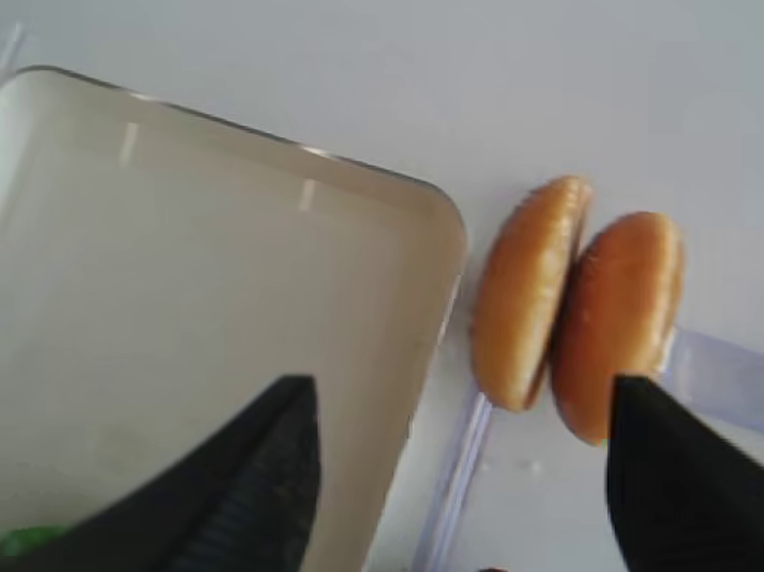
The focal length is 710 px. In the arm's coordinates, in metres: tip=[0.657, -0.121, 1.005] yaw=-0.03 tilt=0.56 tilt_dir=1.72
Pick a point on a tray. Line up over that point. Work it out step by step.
Tray: pixel (189, 258)
Spot straight below the gripper: (502, 410)
Error right in the image ~ -0.156 m
Error up in the image ~ 0.071 m
Image right, in the arm's axes = (cos(yaw), sin(yaw)) = (cos(-0.03), sin(-0.03)) = (1.000, -0.030)
Image up, in the arm's axes = (-sin(yaw), cos(yaw)) = (0.030, 1.000)
Move = error right * image right + error up * image up = -0.156 * (1.000, -0.030) + 0.071 * (0.030, 1.000) = (-0.154, 0.076) m
Goal = tip + move = (0.657, -0.121) + (-0.154, 0.076) = (0.503, -0.045) m
Distance to move = sqrt((-0.154)**2 + 0.076**2) = 0.172 m
Lined up before the move (within 0.02 m)? 0.172 >= 0.02, so no
